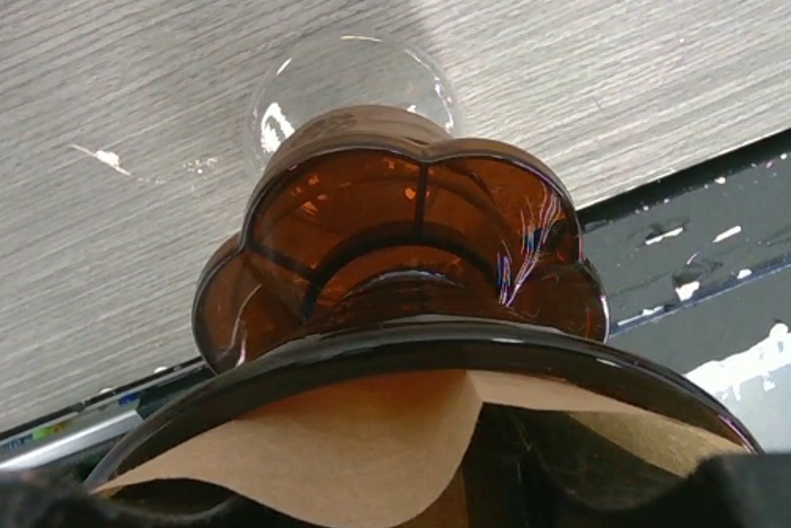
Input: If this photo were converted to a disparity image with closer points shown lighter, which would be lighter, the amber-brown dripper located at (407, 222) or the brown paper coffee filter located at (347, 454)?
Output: the brown paper coffee filter
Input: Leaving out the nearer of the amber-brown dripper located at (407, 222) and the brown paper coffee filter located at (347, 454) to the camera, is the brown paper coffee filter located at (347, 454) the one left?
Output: no
